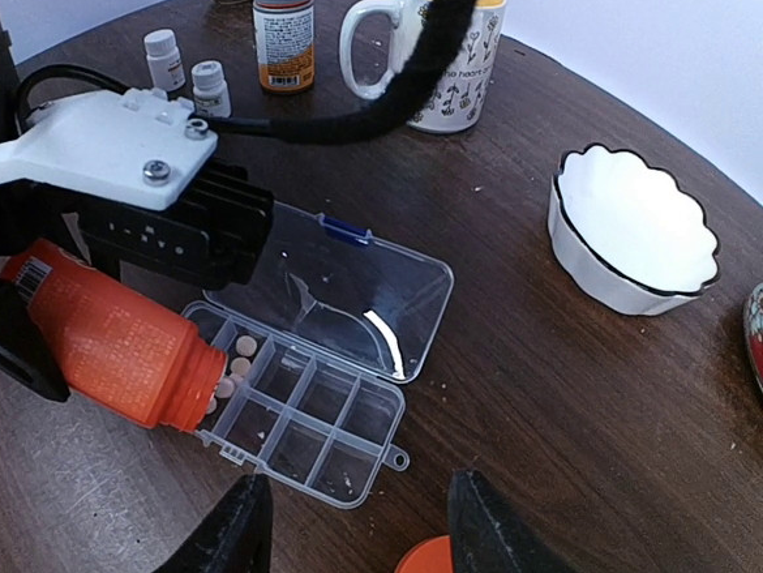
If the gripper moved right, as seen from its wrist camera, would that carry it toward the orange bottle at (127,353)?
No.
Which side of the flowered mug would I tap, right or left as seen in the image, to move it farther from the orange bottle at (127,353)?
Left.
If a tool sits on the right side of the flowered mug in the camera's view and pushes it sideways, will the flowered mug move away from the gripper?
No.
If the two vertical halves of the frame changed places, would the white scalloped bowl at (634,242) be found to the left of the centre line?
Yes.
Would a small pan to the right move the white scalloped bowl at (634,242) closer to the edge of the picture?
No.
